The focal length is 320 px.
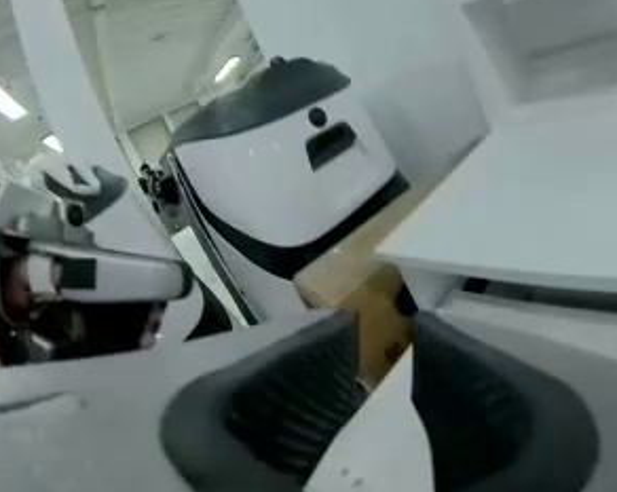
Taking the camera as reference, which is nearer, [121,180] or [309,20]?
[121,180]

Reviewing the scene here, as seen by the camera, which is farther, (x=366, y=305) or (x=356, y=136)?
(x=356, y=136)

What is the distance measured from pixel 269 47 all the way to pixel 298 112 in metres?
0.85

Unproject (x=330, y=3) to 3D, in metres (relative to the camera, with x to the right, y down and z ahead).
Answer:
(0.040, -0.832, 0.902)

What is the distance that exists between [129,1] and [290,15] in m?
2.26

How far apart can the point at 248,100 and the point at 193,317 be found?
1.654 feet

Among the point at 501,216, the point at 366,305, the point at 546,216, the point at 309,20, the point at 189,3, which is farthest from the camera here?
the point at 189,3

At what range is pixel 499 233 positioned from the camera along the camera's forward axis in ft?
0.94

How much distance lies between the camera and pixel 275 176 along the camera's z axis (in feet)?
2.46

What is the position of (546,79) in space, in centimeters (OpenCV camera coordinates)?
(54.1, -36.3, 52.8)

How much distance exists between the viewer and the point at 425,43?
738mm

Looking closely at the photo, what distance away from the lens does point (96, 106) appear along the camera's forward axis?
114.1 centimetres

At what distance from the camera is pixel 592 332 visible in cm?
26.4

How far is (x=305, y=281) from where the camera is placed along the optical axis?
0.60 meters

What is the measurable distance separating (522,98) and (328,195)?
20.45 inches

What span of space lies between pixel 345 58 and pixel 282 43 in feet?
1.32

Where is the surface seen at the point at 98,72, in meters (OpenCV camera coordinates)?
(-2.482, -1.746, 3.083)

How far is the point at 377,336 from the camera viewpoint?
55.5 centimetres

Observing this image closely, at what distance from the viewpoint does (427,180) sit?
703mm

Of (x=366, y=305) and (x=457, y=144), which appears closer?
(x=366, y=305)

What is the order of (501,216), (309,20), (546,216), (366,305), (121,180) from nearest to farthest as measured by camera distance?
(546,216) < (501,216) < (366,305) < (121,180) < (309,20)

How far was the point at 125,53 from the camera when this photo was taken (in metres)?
3.17

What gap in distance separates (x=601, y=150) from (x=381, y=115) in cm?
87.9
